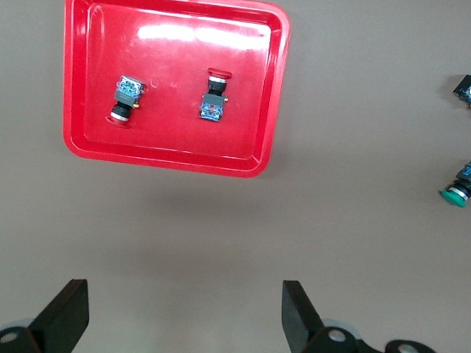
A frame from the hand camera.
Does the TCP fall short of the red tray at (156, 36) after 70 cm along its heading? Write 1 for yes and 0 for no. 0
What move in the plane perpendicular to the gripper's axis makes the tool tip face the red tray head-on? Left 7 cm; up 23 cm.
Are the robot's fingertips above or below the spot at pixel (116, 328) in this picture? Above.
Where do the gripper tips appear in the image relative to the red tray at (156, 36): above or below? Below.
